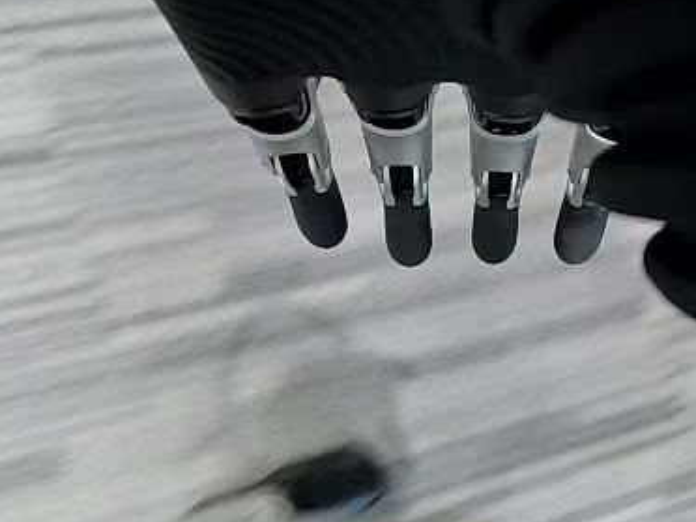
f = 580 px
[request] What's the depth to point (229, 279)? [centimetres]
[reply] 60.9 cm.
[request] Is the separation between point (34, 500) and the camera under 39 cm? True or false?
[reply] False.
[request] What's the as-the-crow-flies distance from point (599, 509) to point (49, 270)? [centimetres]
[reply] 58.7 cm.
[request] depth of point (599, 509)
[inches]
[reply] 21.4 in.
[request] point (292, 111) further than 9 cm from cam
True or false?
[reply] True.
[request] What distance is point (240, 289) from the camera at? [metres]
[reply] 0.606 m.
